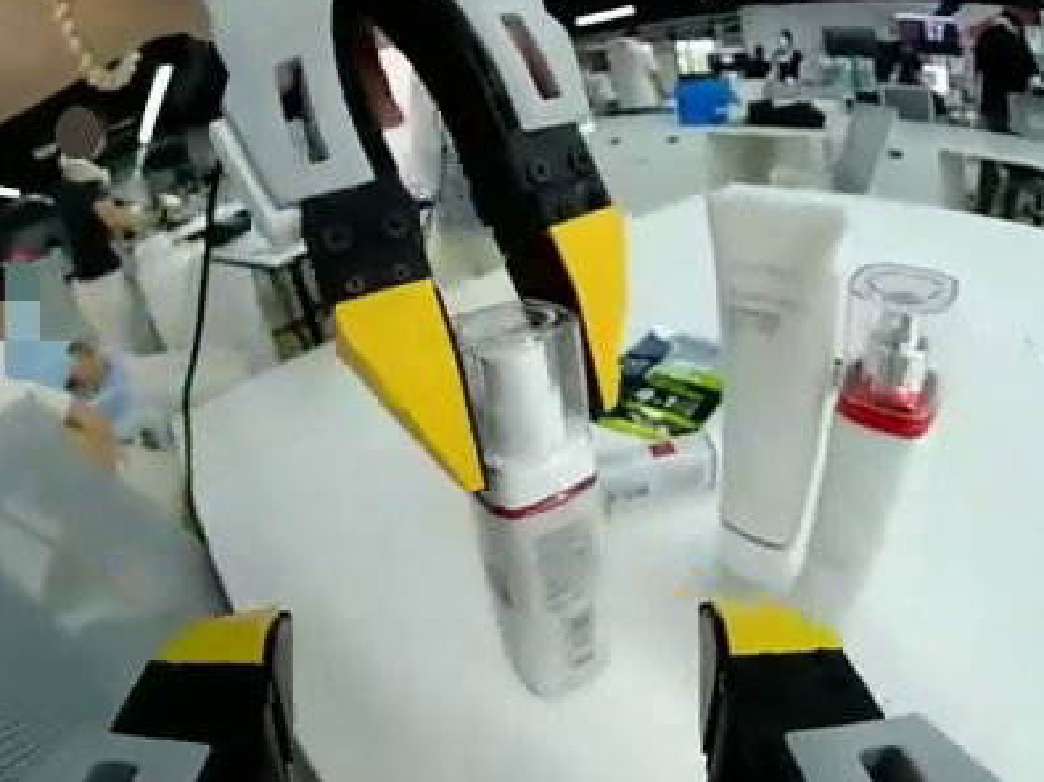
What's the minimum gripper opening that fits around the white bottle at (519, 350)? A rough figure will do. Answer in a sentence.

Side to side, the width of the white bottle at (519, 350) is about 0.03 meters.

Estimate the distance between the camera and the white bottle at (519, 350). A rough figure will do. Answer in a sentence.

From where the picture was taken, the white bottle at (519, 350) is about 0.12 meters away.

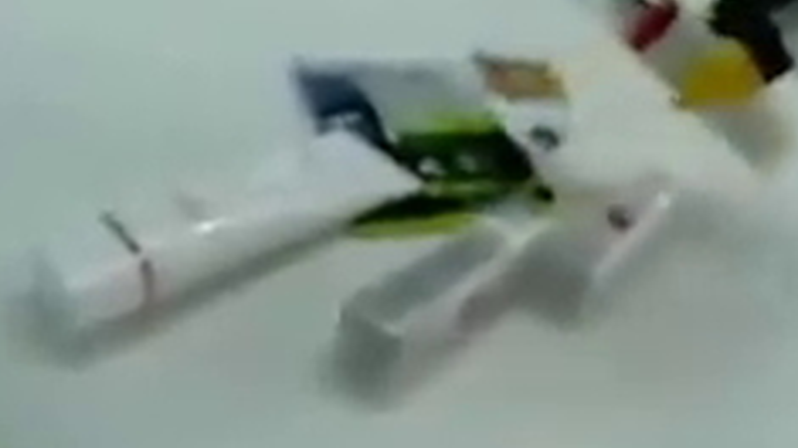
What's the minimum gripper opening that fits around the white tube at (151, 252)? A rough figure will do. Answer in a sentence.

Side to side, the width of the white tube at (151, 252) is about 0.04 meters.

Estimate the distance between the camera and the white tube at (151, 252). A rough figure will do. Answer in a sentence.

From where the picture was taken, the white tube at (151, 252) is about 0.25 meters away.

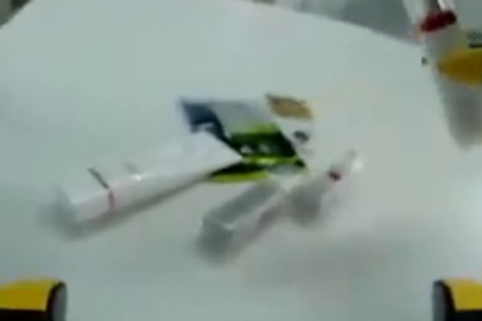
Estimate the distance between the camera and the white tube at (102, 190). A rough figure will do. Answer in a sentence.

From where the picture was taken, the white tube at (102, 190) is about 0.25 meters away.

